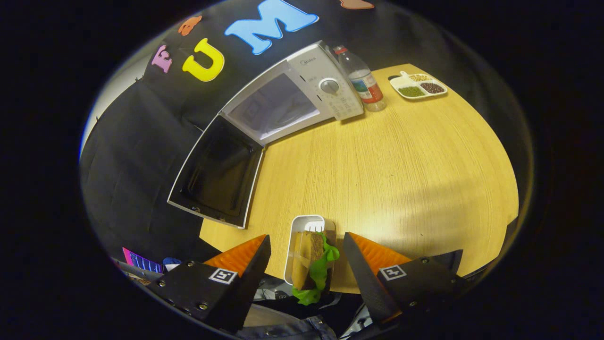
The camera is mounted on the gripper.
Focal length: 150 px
[request] What distance separates the spot at pixel x=387, y=152 from the spot at pixel x=328, y=231? [centimetres]
[reply] 20.4 centimeters
[request] Give me the depth of the spot at pixel x=274, y=85. [centimetres]
[reply] 33.3 centimeters
[request] For this image, determine the depth of the spot at pixel x=267, y=84. [centimetres]
[reply] 32.6 centimeters
[request] I need to know: is the spot at pixel x=387, y=152 over 50 centimeters from the camera? (yes/no)
[reply] No
[request] please estimate depth for the spot at pixel x=416, y=174
[centimetres]
[reply] 21.9 centimeters
[request] i need the depth for the spot at pixel x=318, y=62
[centimetres]
[reply] 22.4 centimeters
[request] how far behind the spot at pixel x=328, y=231, depth-wise, is the spot at pixel x=339, y=97? [centimetres]
[reply] 6.3 centimeters
